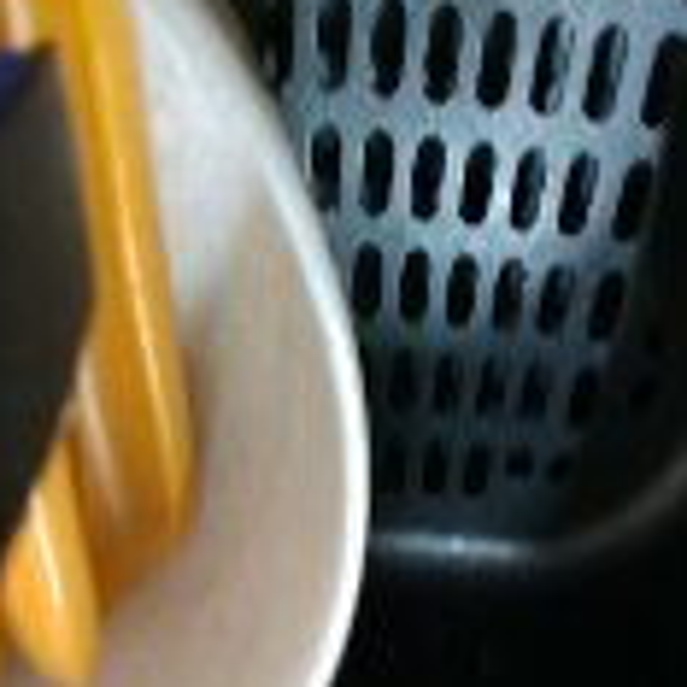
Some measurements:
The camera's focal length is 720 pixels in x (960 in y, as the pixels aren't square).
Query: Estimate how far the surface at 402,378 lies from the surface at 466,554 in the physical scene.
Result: 6.1 centimetres
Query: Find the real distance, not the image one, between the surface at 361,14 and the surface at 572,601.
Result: 17.9 centimetres
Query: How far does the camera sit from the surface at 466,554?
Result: 27.8 centimetres
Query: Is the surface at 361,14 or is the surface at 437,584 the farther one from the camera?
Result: the surface at 437,584
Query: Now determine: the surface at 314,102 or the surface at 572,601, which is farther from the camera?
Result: the surface at 572,601
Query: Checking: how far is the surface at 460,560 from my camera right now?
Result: 27.8 centimetres
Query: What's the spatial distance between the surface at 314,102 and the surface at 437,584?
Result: 14.5 centimetres
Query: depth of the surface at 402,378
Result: 25.9 centimetres
